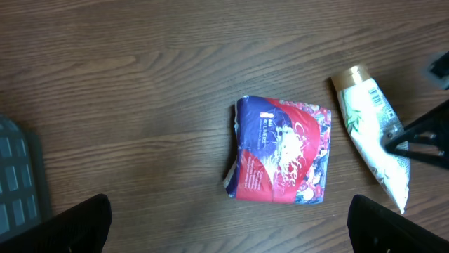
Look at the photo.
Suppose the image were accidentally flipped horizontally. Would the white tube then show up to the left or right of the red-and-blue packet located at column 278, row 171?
Left
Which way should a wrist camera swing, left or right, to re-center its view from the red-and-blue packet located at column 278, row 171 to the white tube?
Right
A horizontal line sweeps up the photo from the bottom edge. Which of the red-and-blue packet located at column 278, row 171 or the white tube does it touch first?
The red-and-blue packet
